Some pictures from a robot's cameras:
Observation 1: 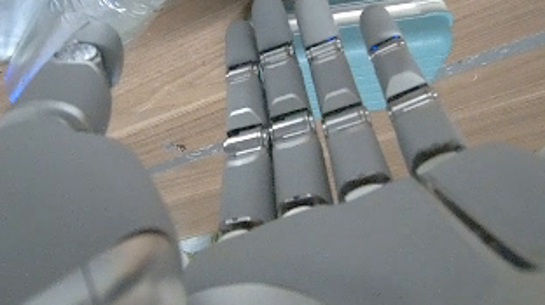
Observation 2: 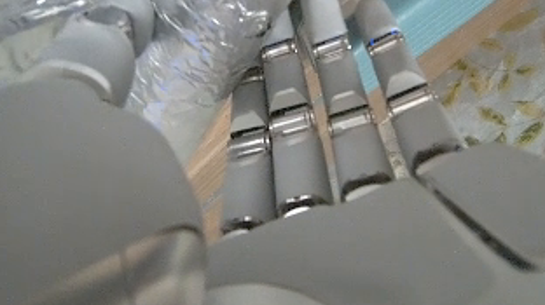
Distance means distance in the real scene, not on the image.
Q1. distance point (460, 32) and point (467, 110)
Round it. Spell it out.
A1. Twelve centimetres.

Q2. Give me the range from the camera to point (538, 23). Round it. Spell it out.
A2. Forty-eight centimetres.

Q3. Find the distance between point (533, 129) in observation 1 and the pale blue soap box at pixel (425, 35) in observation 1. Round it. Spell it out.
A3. Thirty-four centimetres.

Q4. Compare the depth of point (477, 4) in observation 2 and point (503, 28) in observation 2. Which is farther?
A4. Point (503, 28) in observation 2.

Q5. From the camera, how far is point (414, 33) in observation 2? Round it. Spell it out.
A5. Twenty centimetres.

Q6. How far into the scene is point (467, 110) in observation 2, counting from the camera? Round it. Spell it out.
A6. Fifty-one centimetres.

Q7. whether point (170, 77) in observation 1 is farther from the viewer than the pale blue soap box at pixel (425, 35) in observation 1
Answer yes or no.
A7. Yes.

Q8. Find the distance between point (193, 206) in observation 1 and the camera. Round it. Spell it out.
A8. Fifty-four centimetres.

